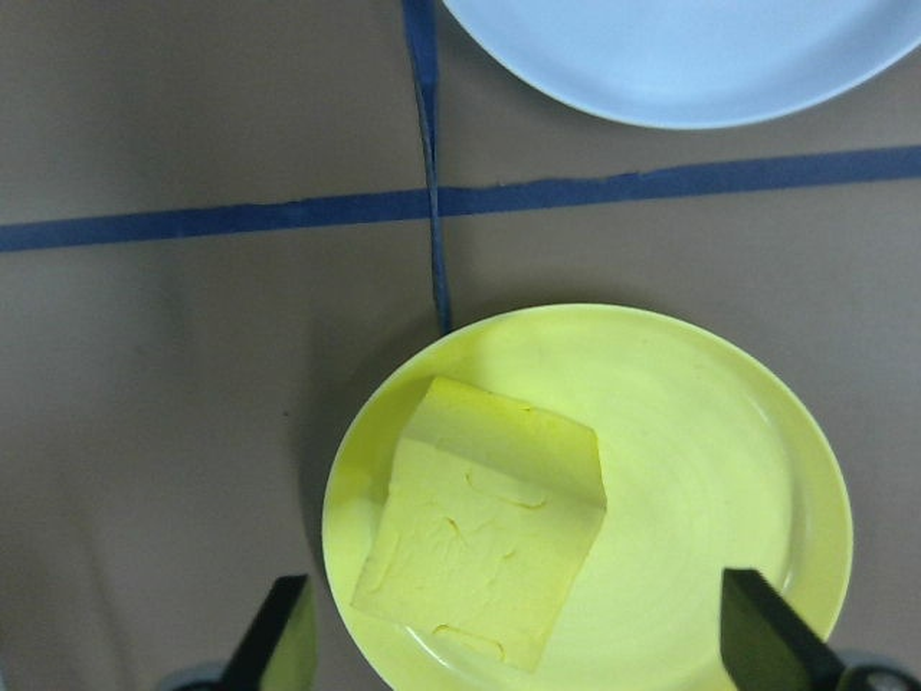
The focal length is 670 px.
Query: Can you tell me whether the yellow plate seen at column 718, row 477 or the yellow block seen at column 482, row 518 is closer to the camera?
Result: The yellow block
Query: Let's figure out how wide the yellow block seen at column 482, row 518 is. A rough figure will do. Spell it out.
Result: Six centimetres
